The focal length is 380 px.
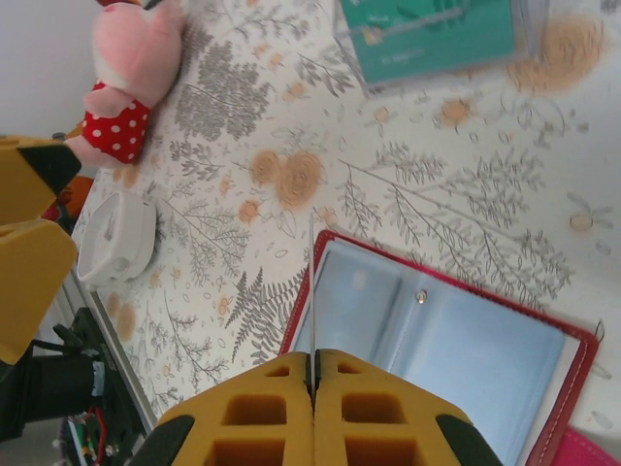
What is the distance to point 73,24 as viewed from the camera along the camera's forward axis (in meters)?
0.516

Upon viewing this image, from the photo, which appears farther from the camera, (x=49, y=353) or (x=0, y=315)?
(x=49, y=353)

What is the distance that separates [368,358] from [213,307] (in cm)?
15.8

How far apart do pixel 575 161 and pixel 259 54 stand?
27.7 centimetres

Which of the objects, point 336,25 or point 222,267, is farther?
point 222,267

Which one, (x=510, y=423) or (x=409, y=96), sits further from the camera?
(x=409, y=96)

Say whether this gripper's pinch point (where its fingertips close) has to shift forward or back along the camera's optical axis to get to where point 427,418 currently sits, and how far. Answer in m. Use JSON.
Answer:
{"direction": "back", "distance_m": 0.032}

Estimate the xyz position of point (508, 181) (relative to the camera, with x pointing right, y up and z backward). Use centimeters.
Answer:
(10.2, 2.6, -19.6)

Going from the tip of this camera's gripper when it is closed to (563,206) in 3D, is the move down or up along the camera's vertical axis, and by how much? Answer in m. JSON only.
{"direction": "up", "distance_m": 0.046}

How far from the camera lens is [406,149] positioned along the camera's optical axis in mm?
237

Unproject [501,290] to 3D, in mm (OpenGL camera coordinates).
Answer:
(94, -29, -189)

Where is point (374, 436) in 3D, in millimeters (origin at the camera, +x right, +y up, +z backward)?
(10, -31, -58)

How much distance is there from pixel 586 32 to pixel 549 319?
0.141 meters

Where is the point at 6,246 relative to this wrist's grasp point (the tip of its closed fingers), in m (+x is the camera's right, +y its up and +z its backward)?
(-0.088, 0.030, -0.015)

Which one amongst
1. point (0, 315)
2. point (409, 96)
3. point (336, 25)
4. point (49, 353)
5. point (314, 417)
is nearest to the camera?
point (314, 417)

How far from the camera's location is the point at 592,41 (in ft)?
0.602

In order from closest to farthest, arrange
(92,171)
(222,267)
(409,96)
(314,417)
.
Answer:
(314,417) → (409,96) → (222,267) → (92,171)

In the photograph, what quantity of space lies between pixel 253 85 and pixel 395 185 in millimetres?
185

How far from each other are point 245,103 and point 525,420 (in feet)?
1.034

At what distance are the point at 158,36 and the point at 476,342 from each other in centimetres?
40.6

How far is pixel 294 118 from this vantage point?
1.005 ft

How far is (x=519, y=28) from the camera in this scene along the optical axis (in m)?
0.188

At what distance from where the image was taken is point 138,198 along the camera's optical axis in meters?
0.403

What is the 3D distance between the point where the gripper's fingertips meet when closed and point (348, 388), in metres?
0.023

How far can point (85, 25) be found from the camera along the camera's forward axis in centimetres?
52.5

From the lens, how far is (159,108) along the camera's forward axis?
45.9cm

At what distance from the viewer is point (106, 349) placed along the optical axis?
1.405ft
